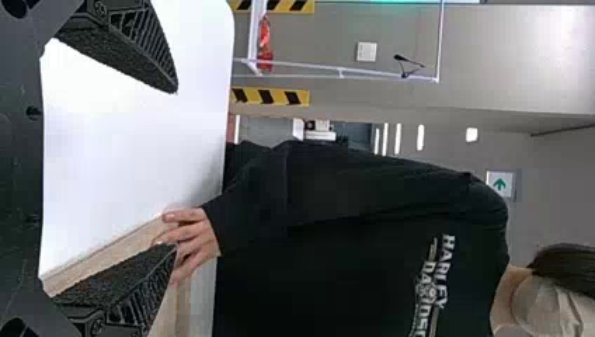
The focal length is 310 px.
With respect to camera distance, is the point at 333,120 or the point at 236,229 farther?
the point at 333,120

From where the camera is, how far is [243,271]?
60.9 cm

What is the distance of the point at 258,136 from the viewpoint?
4.00 metres

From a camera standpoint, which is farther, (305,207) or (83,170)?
(305,207)

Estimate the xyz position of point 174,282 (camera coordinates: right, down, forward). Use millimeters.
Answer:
(-175, 164, 429)

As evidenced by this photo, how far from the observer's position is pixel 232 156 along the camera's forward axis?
2.266 feet

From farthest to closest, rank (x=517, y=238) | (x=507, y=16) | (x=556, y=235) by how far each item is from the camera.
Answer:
(x=517, y=238), (x=556, y=235), (x=507, y=16)

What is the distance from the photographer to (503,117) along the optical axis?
206.9 centimetres

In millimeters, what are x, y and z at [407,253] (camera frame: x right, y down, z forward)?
(204, 160, 563)

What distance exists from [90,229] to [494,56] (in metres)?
2.30

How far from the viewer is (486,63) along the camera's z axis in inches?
75.37

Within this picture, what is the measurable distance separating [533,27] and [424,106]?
81.0 centimetres

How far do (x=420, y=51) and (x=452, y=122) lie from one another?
769 millimetres

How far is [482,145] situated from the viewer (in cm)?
355.2

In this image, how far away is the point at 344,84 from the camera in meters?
2.05

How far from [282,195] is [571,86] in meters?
2.23

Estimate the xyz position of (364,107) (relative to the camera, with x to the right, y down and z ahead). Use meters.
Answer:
(0.468, -0.421, 2.140)

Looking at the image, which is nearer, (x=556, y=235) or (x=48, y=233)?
(x=48, y=233)

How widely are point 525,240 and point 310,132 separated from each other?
277.59 inches

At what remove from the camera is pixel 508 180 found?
109.14 inches

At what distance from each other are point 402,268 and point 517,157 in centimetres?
294.8

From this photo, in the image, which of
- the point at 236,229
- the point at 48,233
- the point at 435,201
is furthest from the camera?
the point at 435,201

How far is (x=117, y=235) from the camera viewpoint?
1.048ft
